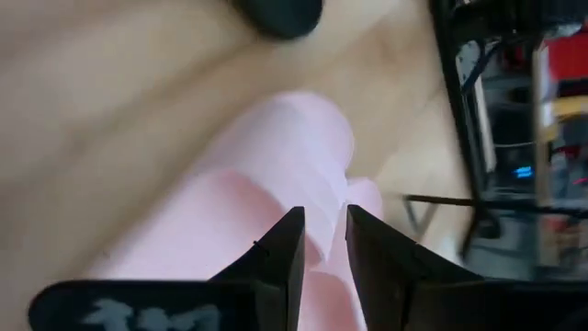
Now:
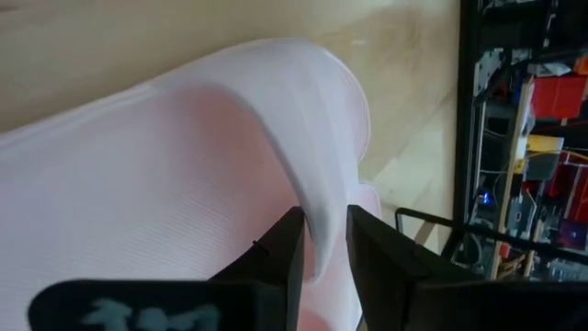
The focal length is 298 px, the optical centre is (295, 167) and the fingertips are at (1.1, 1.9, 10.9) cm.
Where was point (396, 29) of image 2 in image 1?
[370, 52]
